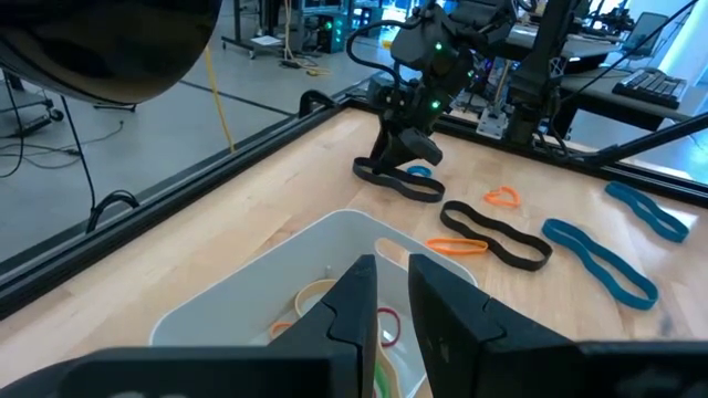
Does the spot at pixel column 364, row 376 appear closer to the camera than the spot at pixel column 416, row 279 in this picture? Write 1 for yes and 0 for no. 1
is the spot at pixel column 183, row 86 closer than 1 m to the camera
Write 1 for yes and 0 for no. 0
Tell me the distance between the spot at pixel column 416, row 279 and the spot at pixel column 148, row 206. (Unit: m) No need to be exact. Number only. 0.38
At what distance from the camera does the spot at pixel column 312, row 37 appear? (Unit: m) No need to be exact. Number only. 4.74
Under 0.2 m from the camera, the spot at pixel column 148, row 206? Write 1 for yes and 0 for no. 0
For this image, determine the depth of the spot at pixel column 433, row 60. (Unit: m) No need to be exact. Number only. 0.43
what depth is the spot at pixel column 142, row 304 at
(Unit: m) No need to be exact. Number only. 0.30
